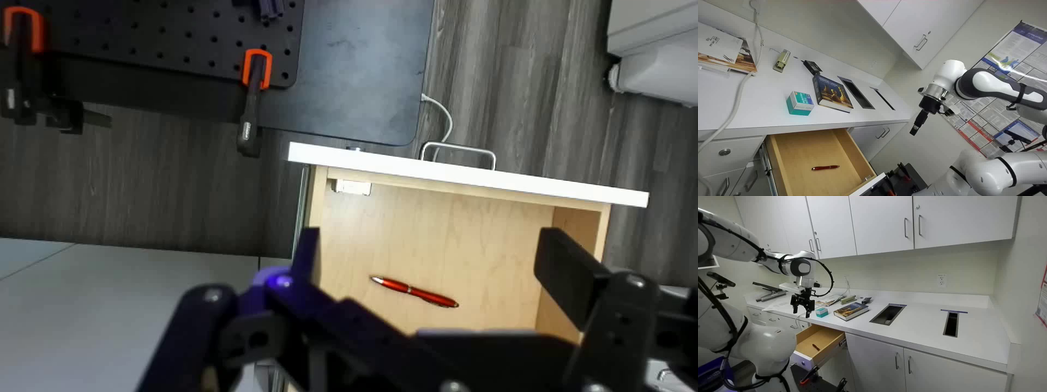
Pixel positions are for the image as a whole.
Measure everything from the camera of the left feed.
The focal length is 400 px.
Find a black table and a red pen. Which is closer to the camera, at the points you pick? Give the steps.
Black table: at (359, 69), depth: about 46.5 cm
Red pen: at (414, 292), depth: about 52.8 cm
Depths: 46.5 < 52.8
Closer: black table
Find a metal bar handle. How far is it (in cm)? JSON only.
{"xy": [458, 147], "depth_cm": 126.1}
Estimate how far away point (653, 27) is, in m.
1.103
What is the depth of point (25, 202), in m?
1.045
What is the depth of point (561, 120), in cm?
134.0
